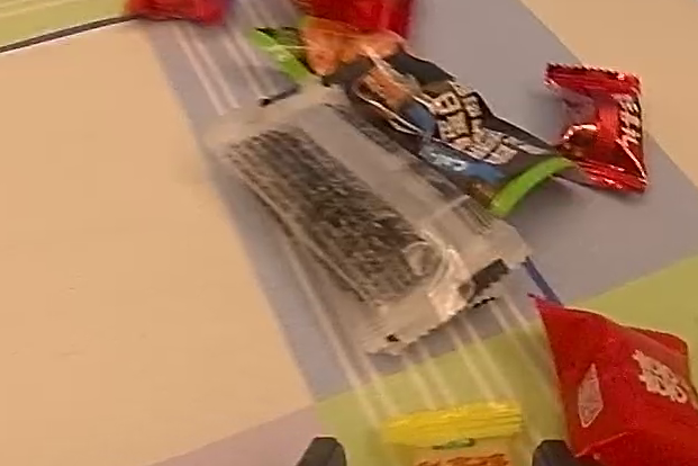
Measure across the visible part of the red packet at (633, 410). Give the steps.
Actual size ≈ 3.1 cm
Edge pixels: (566, 427), (697, 395)
Size in the image = sqrt((697 - 566)^2 + (427 - 395)^2) = 135 px
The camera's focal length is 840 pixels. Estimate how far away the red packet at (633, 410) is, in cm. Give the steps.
Depth = focal length * actual size / size in the image = 840 * 3.1 / 135 = 19.3 cm
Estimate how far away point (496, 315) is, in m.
0.22
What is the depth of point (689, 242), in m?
0.26
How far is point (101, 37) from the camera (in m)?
0.28
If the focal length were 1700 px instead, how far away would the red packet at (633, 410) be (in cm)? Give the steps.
Depth = focal length * actual size / size in the image = 1700 * 3.1 / 135 = 39.0 cm
